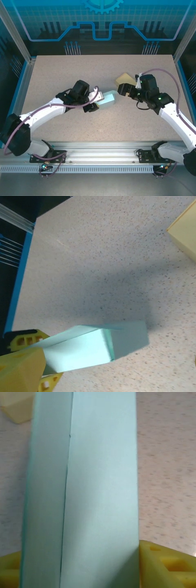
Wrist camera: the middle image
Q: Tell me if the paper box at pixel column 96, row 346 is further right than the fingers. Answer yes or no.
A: no
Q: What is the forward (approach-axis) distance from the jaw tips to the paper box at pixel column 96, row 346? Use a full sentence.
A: The fingertips would draw level with the paper box at pixel column 96, row 346 after a forward move of 6.9 centimeters.
